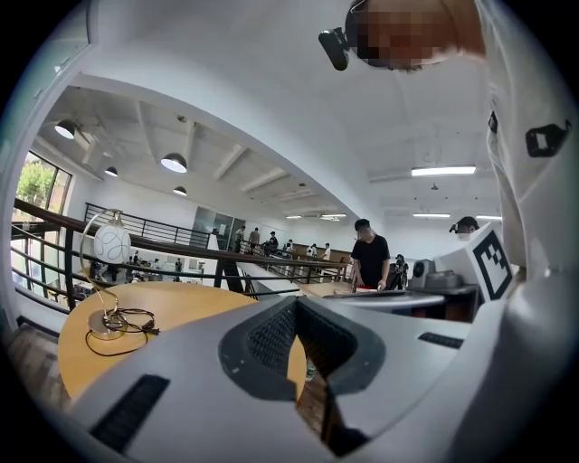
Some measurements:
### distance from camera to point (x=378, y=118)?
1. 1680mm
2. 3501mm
1

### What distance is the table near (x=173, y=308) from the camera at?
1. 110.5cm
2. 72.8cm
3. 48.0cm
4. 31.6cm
3

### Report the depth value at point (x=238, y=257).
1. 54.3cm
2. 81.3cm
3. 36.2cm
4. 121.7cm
4

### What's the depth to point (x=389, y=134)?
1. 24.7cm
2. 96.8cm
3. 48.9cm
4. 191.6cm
4

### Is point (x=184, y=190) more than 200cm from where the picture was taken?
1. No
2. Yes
2

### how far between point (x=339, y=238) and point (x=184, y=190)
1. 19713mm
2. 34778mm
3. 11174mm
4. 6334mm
4

